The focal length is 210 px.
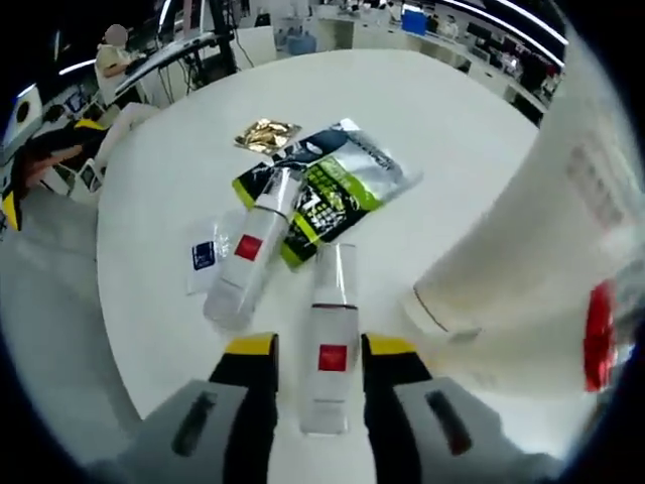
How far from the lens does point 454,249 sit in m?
0.08

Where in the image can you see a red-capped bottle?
[602,338]

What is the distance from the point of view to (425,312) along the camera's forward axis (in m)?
0.11

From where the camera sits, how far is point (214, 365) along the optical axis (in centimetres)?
12.0

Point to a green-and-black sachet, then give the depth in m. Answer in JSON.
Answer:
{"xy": [337, 192], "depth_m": 0.181}

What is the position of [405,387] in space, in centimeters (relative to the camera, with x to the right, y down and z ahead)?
(3.0, 5.1, 5.6)

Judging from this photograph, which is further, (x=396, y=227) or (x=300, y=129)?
(x=300, y=129)

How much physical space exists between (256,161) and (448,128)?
28.4 cm

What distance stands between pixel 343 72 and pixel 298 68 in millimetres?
103

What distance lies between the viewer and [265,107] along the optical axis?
10.36 inches

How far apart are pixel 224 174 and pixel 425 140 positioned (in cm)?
24.6

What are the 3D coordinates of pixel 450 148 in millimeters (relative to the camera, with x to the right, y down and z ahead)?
(174, -123, 223)

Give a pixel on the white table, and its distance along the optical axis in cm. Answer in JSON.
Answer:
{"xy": [151, 292], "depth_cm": 14.1}

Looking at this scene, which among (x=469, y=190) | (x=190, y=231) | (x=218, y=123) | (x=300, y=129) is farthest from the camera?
(x=218, y=123)

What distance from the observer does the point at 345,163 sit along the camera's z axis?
19.6 cm

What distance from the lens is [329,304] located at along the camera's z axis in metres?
0.11

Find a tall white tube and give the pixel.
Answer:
(524, 262)

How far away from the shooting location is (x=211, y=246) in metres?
0.16

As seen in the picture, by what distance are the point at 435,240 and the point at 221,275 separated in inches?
6.60

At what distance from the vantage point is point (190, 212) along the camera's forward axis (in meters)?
0.18

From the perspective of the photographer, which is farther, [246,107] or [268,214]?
[246,107]
